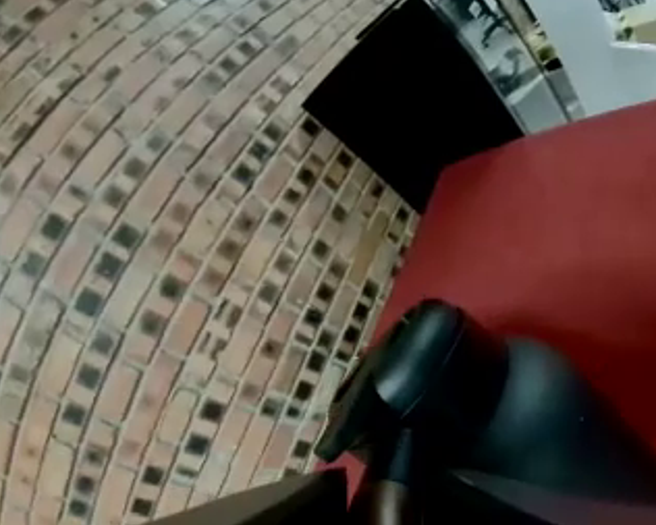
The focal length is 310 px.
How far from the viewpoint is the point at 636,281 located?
222mm

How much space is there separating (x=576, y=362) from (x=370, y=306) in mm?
608

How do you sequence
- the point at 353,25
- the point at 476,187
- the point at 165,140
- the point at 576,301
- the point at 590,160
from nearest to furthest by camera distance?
the point at 576,301 < the point at 590,160 < the point at 476,187 < the point at 165,140 < the point at 353,25

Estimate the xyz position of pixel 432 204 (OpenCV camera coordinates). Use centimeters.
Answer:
(20.9, -12.2, 61.0)

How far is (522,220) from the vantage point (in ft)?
1.297

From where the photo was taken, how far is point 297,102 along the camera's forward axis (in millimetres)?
777

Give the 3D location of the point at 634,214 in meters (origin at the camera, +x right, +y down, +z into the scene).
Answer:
(0.343, -0.067, 0.256)

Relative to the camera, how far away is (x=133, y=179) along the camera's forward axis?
576mm

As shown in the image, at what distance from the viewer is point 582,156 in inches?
14.25

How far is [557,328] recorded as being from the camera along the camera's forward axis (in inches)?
10.65

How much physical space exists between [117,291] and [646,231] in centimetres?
79.9

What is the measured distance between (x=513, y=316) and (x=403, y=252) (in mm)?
593

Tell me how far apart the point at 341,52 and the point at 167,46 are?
489mm

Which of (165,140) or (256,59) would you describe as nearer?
(165,140)

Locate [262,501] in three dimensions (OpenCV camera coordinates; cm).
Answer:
(-1.8, 5.7, 6.3)

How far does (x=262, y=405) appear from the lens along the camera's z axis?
2.138 ft

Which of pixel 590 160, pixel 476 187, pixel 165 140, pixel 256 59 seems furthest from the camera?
pixel 256 59

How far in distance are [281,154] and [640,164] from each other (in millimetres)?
693

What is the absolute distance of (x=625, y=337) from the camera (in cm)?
20.6

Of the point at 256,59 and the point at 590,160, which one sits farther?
the point at 256,59

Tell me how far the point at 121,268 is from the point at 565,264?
27.89 inches

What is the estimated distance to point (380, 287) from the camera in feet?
2.800

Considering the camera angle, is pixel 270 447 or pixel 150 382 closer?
pixel 150 382
